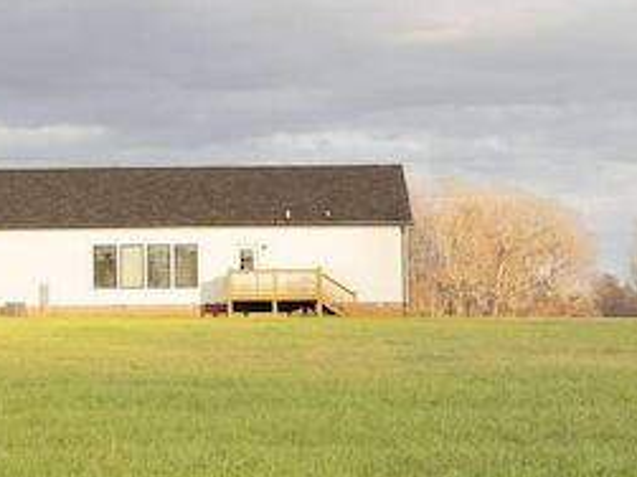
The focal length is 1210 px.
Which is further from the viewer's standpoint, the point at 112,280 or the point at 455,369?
the point at 112,280

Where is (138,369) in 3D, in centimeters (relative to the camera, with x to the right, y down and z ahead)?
(-279, 202, 1858)

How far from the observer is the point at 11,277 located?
43.9 meters

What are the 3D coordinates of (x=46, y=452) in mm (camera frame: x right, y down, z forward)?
(-2202, 1735, 9640)

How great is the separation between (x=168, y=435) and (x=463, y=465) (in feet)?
10.00

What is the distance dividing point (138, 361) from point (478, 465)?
472 inches

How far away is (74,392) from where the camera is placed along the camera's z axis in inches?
585

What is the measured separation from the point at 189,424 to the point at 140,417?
32.9 inches

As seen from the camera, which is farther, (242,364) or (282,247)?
(282,247)

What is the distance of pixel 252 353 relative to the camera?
2232cm

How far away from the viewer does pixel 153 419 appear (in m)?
12.0

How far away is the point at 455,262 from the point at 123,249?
2418 centimetres

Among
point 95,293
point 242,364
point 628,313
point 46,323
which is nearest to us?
point 242,364

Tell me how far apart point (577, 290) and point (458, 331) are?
37.9 meters

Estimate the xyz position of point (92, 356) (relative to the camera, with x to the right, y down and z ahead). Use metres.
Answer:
(-4.03, 2.10, 21.38)

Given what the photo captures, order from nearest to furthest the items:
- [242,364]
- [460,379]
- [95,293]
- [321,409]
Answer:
[321,409] < [460,379] < [242,364] < [95,293]

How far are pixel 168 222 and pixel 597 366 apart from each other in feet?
88.6

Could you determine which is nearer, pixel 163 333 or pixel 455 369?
pixel 455 369

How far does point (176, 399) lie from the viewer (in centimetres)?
1411

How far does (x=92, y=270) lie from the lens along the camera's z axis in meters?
44.1

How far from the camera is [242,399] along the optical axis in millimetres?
14216

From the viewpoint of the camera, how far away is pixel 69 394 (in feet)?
47.7

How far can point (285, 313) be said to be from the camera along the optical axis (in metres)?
43.8
